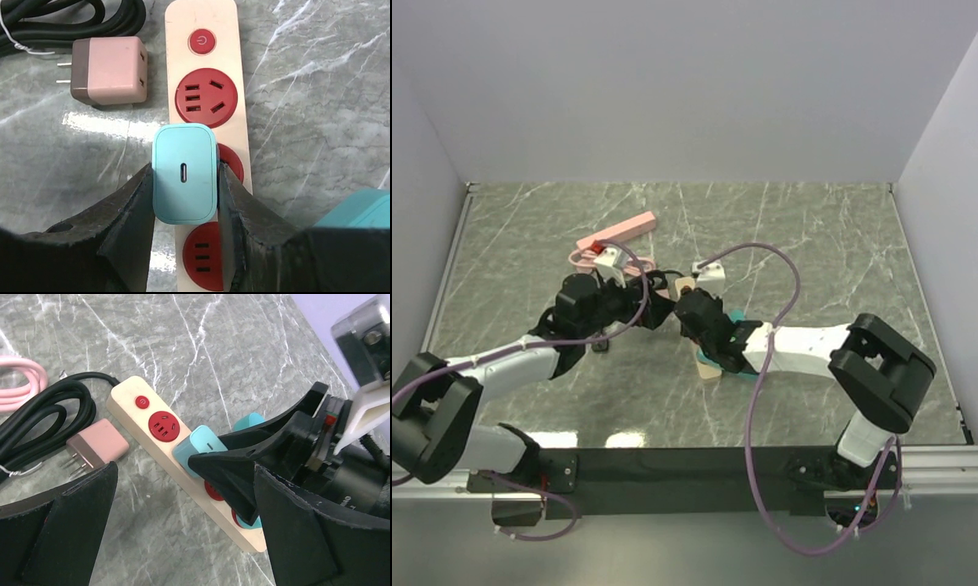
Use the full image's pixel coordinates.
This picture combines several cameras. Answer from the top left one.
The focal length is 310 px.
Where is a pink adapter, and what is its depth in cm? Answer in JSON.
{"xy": [109, 71], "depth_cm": 19.4}
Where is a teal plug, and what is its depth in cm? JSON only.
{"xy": [185, 172], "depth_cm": 13.1}
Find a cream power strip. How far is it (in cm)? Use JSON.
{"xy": [205, 94], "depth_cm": 17.8}
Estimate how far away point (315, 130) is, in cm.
20.1
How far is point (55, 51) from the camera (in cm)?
23.0
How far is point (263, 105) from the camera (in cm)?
20.7
